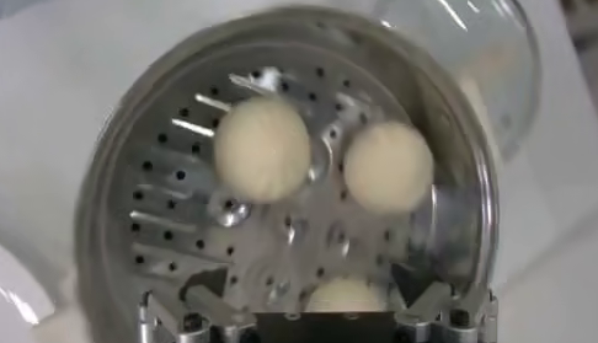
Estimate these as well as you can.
Of the surface at (5, 252) and the surface at (259, 146), which sits deeper in the scene?
The surface at (5, 252)
Distance of the surface at (35, 284) from camera < 300 millimetres?
Nope
How far off is the surface at (69, 15) from whoever took this picture? No need to be exact. Say it as you would aloud.
Four hundred five millimetres
Where along the depth axis is the surface at (110, 33), counting from the camera? No need to be exact. Say it as you would aloud.
Four hundred seventeen millimetres
Depth estimate for the surface at (460, 274), please. No need to be exact. Say it as you would aloud.
Three hundred thirty-three millimetres
Along the viewing direction, how far away is the surface at (386, 216)? No need to be exact. Say it as you would aloud.
Three hundred sixty-four millimetres
Can you estimate how far the surface at (460, 274) is from the surface at (386, 216)? No need to be exact. Say it as you would aloud.
Seventy-seven millimetres
